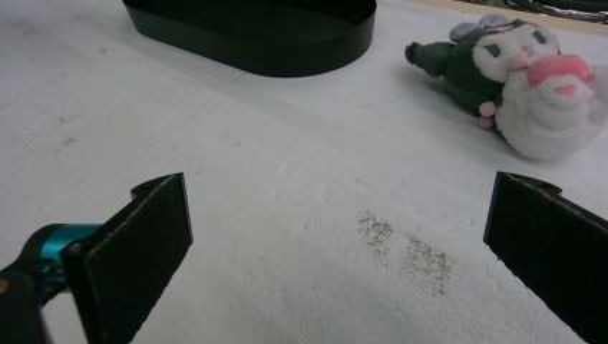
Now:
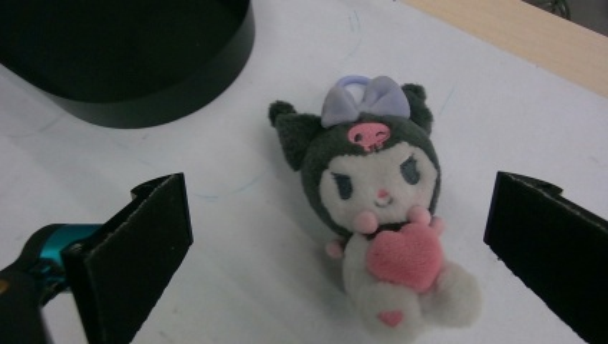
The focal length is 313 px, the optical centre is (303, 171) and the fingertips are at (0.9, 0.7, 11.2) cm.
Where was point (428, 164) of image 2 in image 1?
[549, 34]
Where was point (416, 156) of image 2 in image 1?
[539, 30]
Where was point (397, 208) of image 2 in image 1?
[537, 56]
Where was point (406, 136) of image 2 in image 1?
[527, 23]
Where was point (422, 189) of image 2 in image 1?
[551, 47]
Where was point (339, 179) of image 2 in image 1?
[488, 48]
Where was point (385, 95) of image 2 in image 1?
[497, 19]
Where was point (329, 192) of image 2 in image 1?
[483, 56]
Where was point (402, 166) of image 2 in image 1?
[532, 34]
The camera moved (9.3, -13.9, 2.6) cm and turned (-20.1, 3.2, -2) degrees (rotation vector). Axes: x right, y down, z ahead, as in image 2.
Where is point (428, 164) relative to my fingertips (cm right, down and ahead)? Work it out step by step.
Match in image 1: (549, 34)
Lens distortion: small
With the camera's turn undone = (549, 34) rotated by (20.1, -3.2, 2) degrees = (586, -105)
Parallax in y = -105 - 164 = -269 px
Pixels from centre = -105 - 171 = -276 px
Depth = (focal length · move down - pixels from centre · move ahead) / parallax = (313 · (-13.9) - (-276) · 2.6) / (-269) = (-4350.7 - (-717.6)) / (-269) = -3633.1 / (-269) = 13.5 cm
Right of the camera = (x - centre x) · depth / focal length = (428 - 303) · 13.5 / 313 = 5.4 cm
Down from the camera = (y - centre y) · depth / focal length = (164 - 171) · 13.5 / 313 = -0.3 cm
From the fingertips = (right, down, depth) - fingertips = (5.4, -0.3, 13.5) - (0.9, 0.7, 11.2) = (4.5, -1.0, 2.3) cm
Would the fingertips close on that exact spot? no
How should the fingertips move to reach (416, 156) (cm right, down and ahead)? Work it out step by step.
Match in image 1: (539, 30)
Lens distortion: small
With the camera's turn undone = (539, 30) rotated by (20.1, -3.2, 2) degrees = (576, -112)
Parallax in y = -112 - 156 = -268 px
Pixels from centre = -112 - 171 = -283 px
Depth = (focal length · move down - pixels from centre · move ahead) / parallax = (313 · (-13.9) - (-283) · 2.6) / (-268) = (-4350.7 - (-735.8)) / (-268) = -3614.9 / (-268) = 13.5 cm
Right of the camera = (x - centre x) · depth / focal length = (416 - 303) · 13.5 / 313 = 4.9 cm
Down from the camera = (y - centre y) · depth / focal length = (156 - 171) · 13.5 / 313 = -0.6 cm
From the fingertips = (right, down, depth) - fingertips = (4.9, -0.6, 13.5) - (0.9, 0.7, 11.2) = (4.0, -1.3, 2.3) cm
Would the fingertips close on that exact spot? no
